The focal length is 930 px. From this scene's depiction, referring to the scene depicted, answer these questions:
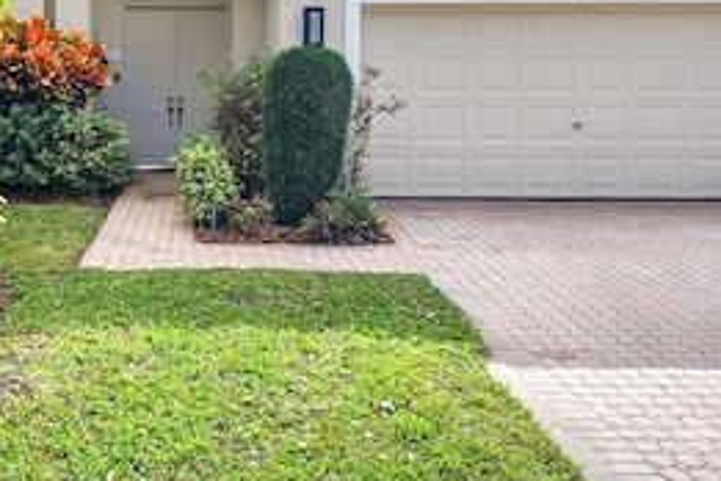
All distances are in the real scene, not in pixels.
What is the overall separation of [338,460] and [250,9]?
9.91 m

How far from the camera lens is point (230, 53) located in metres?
13.6

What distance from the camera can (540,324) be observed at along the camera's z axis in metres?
6.75

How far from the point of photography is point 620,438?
16.4 feet

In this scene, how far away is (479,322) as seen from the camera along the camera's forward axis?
6701 millimetres

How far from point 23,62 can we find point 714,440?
28.7 feet

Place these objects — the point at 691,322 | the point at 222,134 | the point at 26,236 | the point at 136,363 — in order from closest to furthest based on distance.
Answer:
the point at 136,363, the point at 691,322, the point at 26,236, the point at 222,134

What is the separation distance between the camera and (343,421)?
4.60 metres

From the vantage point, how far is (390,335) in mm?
6065

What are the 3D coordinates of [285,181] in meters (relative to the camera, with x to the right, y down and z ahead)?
(-0.76, -0.60, 9.32)

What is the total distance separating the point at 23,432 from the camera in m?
4.19

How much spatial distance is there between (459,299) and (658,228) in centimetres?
390

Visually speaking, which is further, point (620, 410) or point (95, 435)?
point (620, 410)

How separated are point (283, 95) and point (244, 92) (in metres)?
0.98

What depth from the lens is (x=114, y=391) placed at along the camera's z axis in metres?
4.73

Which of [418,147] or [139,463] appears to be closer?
[139,463]

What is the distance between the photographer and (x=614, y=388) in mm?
5654

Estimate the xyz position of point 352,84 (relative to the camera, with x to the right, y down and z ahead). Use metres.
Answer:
(-0.10, -1.61, 9.54)

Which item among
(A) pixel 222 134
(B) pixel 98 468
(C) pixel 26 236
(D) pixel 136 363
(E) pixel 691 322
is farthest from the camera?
(A) pixel 222 134

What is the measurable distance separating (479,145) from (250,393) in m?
7.07

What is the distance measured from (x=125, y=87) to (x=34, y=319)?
334 inches

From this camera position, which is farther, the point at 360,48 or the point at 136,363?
the point at 360,48

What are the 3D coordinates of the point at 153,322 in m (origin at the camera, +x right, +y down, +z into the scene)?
(-1.35, 0.53, 5.97)
